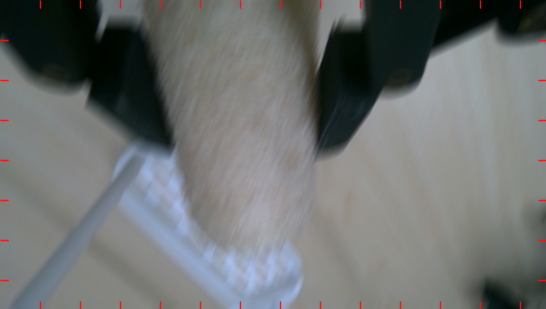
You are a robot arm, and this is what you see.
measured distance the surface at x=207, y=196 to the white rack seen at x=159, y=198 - 11.6 cm
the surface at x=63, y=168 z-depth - 17.4 cm
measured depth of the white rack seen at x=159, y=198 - 18.6 cm
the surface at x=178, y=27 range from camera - 6.7 cm
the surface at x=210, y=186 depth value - 8.4 cm
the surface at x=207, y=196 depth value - 8.7 cm
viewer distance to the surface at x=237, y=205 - 8.5 cm
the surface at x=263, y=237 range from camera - 9.3 cm
